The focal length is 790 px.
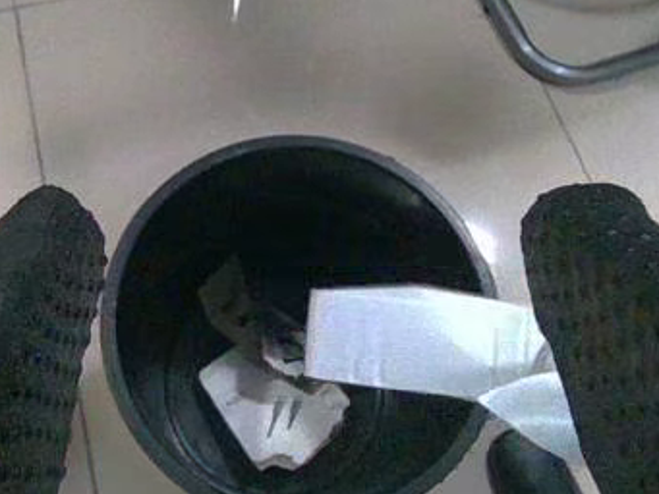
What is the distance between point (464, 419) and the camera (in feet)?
1.708

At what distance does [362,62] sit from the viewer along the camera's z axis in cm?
86.9

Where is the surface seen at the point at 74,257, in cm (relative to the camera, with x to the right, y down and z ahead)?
(-3.1, 0.1, 9.2)

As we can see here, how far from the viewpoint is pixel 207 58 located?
845 millimetres

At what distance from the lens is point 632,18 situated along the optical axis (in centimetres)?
94.1

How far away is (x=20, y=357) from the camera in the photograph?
0.070 m

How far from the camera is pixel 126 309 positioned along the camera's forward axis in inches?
20.02

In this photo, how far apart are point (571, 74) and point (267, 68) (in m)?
0.333

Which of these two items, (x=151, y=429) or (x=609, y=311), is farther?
(x=151, y=429)

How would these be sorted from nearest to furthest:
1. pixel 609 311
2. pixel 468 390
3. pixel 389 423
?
pixel 609 311 → pixel 468 390 → pixel 389 423

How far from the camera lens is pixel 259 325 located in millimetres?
709

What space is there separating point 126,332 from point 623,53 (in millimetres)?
685

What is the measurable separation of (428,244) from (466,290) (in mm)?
47

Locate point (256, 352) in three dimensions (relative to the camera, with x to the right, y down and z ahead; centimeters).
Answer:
(-6.7, 9.4, 70.8)

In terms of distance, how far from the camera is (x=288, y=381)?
2.297 feet

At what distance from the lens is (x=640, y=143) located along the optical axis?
0.888m

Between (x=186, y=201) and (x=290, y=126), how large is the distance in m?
0.314

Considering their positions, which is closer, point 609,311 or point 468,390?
point 609,311

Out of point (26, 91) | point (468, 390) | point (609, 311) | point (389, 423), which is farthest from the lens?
point (26, 91)

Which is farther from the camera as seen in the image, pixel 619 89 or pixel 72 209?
pixel 619 89

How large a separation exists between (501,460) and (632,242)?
672mm

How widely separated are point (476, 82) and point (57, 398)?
84.7 centimetres

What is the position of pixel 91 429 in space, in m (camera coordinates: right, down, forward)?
(-0.212, 0.162, 0.694)
